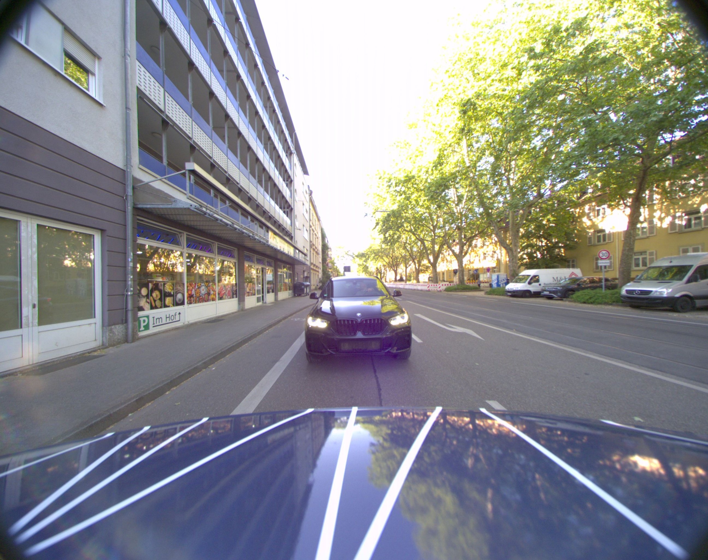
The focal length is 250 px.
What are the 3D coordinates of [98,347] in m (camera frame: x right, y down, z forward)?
(-5.26, 1.32, 5.09)

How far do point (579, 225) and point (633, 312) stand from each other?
23412 millimetres

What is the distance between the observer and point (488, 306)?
47.3 ft

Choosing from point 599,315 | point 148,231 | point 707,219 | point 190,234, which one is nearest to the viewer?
point 148,231

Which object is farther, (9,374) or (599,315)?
(599,315)

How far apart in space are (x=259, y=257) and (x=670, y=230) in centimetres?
3343

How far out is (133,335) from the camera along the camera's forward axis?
589cm

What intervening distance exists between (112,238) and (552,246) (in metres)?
38.2

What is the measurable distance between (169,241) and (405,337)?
26.3 ft

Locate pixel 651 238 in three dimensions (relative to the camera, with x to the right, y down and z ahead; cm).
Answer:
(2698, -401, 2265)

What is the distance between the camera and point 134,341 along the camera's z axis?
5.93m

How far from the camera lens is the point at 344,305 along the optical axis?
5.40m

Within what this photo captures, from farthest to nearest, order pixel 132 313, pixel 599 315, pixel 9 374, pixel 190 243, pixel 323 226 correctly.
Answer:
pixel 323 226
pixel 599 315
pixel 190 243
pixel 132 313
pixel 9 374

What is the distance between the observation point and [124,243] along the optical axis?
5501 millimetres

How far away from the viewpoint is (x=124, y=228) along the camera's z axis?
5.50m

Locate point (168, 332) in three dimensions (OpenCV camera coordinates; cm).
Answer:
(-537, 144, 716)

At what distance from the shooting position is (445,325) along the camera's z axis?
29.7 feet

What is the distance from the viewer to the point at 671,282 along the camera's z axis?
36.5 feet

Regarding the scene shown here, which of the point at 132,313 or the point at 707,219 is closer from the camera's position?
the point at 132,313

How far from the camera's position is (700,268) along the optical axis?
10931 millimetres

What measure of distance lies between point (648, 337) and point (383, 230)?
36.6 m

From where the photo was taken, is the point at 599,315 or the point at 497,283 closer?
the point at 599,315

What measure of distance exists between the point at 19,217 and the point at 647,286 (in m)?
20.4
